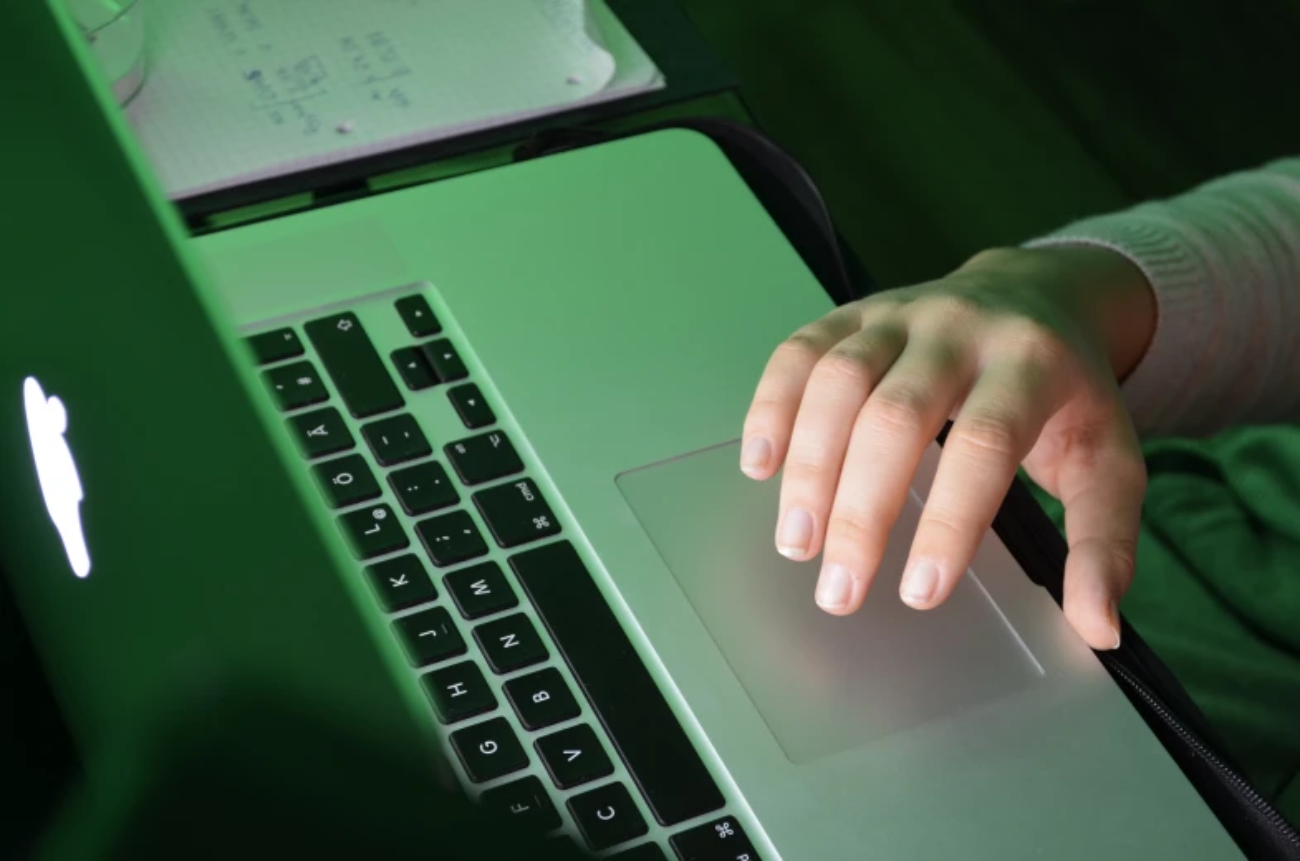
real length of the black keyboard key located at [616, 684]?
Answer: 0.088 meters
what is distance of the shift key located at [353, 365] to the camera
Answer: 0.698 meters
